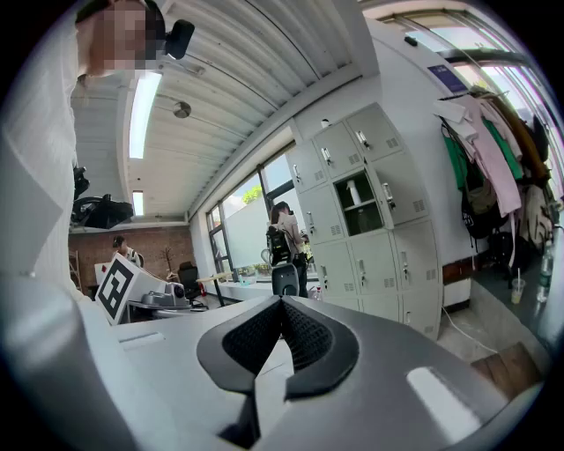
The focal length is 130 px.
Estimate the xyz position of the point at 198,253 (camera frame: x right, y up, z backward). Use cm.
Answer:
(-257.1, -82.8, -366.5)

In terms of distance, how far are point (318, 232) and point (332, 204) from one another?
24.5 cm

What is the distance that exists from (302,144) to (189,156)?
1.980 meters

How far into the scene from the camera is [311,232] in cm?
106.7

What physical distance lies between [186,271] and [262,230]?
2.044m

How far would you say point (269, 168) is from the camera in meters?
2.258

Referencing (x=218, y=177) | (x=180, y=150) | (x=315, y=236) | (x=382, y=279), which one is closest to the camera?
(x=382, y=279)

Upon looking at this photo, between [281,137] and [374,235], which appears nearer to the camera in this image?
[374,235]

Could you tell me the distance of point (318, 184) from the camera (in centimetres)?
100.4

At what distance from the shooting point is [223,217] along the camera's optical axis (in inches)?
129.29

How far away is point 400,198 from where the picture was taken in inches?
26.23

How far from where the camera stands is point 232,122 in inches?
60.90

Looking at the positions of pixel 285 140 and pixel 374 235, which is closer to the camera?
pixel 374 235

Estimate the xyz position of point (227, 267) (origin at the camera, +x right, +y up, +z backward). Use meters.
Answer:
(-1.438, -1.083, -3.289)

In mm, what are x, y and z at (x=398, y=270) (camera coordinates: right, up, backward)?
(766, -293, -686)

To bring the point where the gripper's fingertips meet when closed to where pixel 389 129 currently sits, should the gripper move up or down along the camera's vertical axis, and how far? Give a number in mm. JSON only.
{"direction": "up", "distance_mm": 713}

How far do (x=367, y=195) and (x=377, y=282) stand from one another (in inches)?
25.39

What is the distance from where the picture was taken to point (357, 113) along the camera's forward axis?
2.456 ft

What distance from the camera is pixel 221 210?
3.275 meters

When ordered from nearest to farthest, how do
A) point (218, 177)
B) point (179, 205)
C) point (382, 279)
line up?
1. point (382, 279)
2. point (218, 177)
3. point (179, 205)

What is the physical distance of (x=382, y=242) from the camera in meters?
0.753

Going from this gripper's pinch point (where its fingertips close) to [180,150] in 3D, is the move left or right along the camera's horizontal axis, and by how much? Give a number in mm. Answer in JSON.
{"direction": "left", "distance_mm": 1606}

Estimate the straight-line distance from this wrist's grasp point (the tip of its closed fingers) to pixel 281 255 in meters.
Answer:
1.352

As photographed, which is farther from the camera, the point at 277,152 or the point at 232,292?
the point at 232,292

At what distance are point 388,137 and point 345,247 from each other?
832mm

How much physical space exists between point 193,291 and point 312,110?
3.912m

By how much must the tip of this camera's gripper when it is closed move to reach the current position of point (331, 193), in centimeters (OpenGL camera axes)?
(37.8, 30.1, -84.2)
